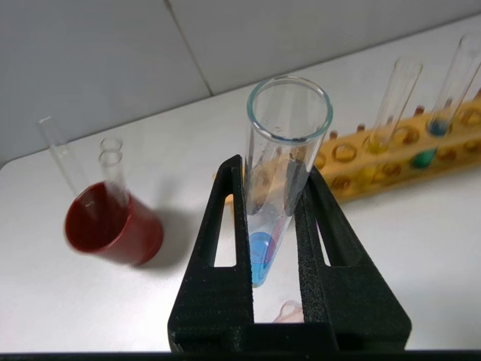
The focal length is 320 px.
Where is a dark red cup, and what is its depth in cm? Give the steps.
Position in the image: (100, 219)
Opposite edges: (69, 208), (160, 245)
Size in pixels = √((160 - 69)² + (245 - 208)²) = 98 px
Real size ≈ 11.1 cm
Depth = focal length · real size / size in pixels = 320 · 11.1 / 98 = 36.2 cm
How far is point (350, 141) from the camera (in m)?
0.315
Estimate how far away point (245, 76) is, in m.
0.484
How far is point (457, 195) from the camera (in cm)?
35.7
